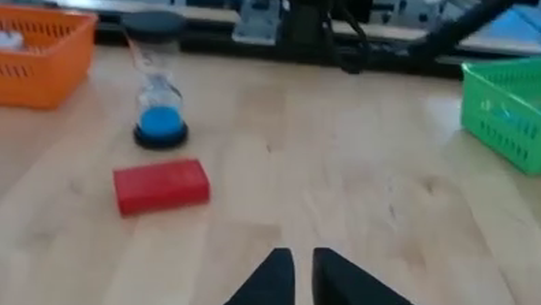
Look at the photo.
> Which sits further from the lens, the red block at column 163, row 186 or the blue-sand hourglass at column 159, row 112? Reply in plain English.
Between the blue-sand hourglass at column 159, row 112 and the red block at column 163, row 186, the more distant from the lens is the blue-sand hourglass.
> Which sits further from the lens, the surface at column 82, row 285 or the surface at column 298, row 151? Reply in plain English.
Between the surface at column 298, row 151 and the surface at column 82, row 285, the more distant from the lens is the surface at column 298, row 151.
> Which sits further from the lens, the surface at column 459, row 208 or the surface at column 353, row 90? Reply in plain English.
Between the surface at column 353, row 90 and the surface at column 459, row 208, the more distant from the lens is the surface at column 353, row 90.
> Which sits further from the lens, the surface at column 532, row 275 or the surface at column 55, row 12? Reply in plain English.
Between the surface at column 55, row 12 and the surface at column 532, row 275, the more distant from the lens is the surface at column 55, row 12.
